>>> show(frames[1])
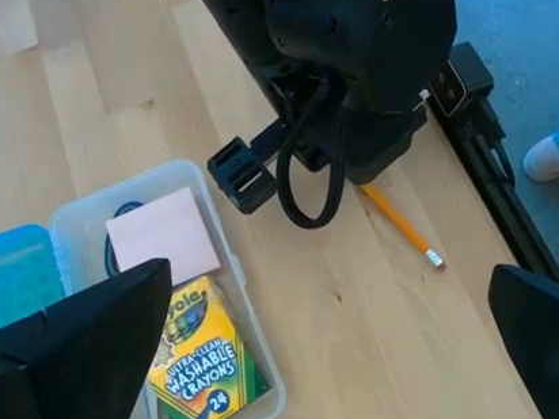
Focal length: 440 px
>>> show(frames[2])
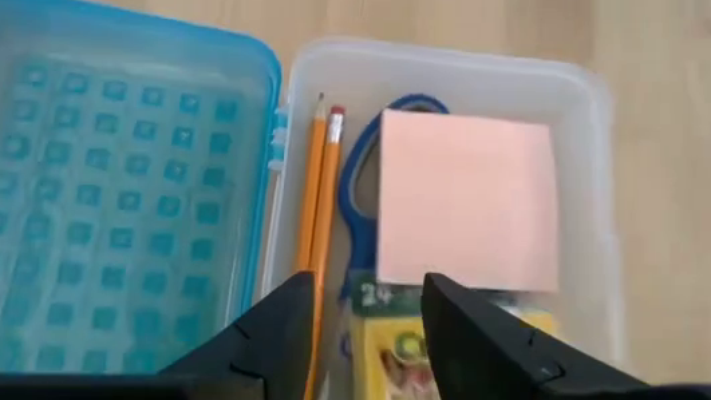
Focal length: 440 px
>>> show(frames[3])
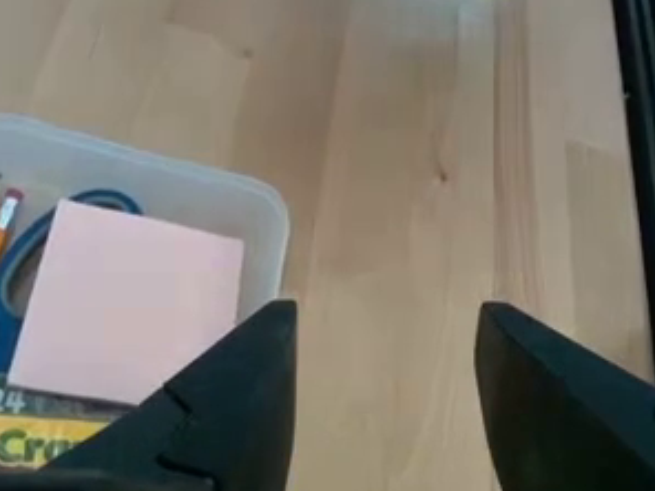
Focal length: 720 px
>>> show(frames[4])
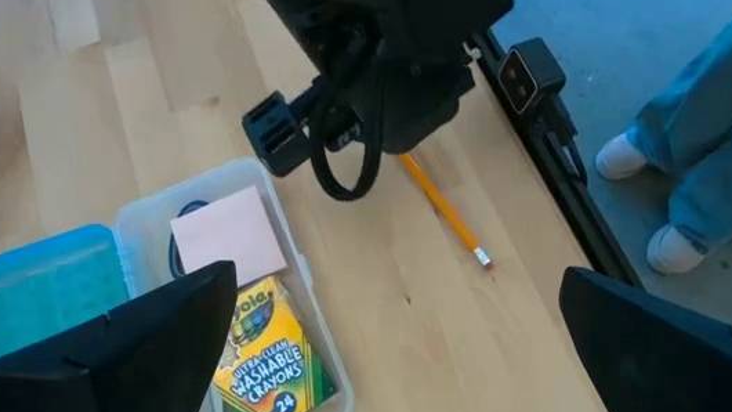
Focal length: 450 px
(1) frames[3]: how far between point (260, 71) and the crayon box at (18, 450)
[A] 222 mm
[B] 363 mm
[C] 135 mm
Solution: A
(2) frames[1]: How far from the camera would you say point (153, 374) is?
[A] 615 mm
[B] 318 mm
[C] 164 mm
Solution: B
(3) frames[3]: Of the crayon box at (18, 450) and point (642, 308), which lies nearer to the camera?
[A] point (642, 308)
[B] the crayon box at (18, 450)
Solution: B
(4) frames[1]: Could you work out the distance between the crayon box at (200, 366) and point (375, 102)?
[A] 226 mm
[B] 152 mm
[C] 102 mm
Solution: A
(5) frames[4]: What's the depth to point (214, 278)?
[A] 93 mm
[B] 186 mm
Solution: A
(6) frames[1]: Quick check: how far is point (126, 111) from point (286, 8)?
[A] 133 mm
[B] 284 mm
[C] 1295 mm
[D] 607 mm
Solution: B
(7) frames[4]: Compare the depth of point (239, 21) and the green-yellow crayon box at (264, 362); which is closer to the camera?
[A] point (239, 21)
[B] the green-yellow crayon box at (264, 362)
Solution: B
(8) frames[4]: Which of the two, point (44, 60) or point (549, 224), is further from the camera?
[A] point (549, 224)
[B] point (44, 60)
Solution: B
